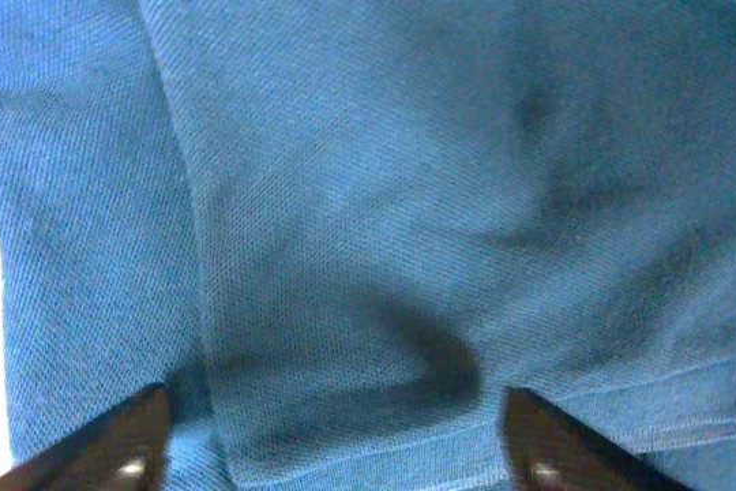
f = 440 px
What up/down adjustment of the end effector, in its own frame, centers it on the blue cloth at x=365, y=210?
34 mm up
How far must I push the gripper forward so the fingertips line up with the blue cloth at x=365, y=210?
30 mm
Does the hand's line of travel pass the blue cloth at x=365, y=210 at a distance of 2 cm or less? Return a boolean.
False
